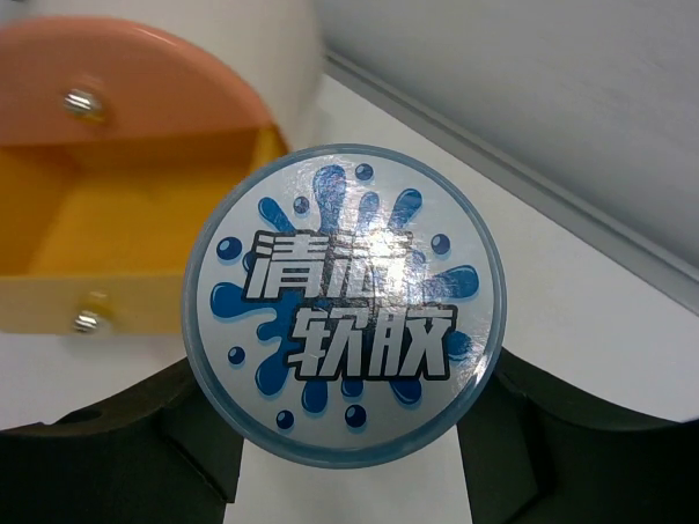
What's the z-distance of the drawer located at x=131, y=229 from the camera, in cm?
37.4cm
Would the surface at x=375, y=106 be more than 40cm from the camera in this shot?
Yes
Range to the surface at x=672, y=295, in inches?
14.7in
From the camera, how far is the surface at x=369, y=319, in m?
0.085m
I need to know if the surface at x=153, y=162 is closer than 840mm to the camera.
Yes
